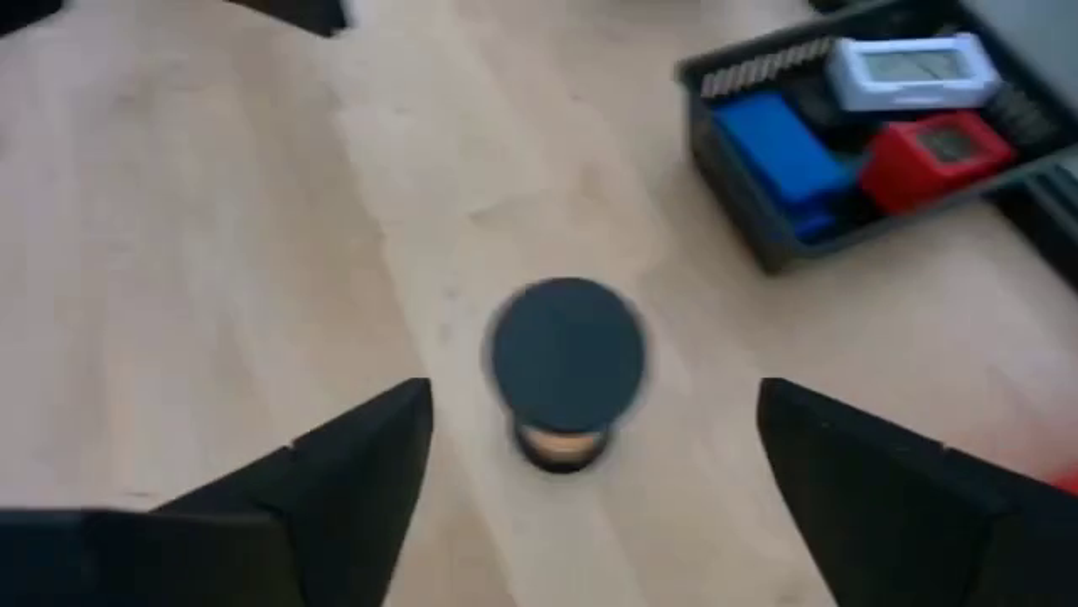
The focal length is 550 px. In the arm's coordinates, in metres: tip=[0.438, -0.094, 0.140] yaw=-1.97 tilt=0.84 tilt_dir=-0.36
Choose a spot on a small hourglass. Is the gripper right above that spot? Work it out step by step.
Small hourglass: at (568, 371)
Going straight down, the gripper lands at: (588, 444)
Offset right in the picture: about -0.005 m
Offset up in the picture: about 0.019 m
Picture right, in the arm's axes = (cos(yaw), sin(yaw)) = (cos(-1.97), sin(-1.97)) = (-0.389, -0.921)
Picture up, in the arm's axes = (-sin(yaw), cos(yaw)) = (0.921, -0.389)
Move = offset right * picture right + offset up * picture up = -0.005 * (-0.389, -0.921) + 0.019 * (0.921, -0.389) = (0.019, -0.003) m
Target = tip + move = (0.438, -0.094) + (0.019, -0.003) = (0.457, -0.097) m
Length of the move = sqrt(0.019^2 + (-0.003)^2) = 0.019 m
Lined up (within 0.02 m)? 0.019 < 0.02, so yes
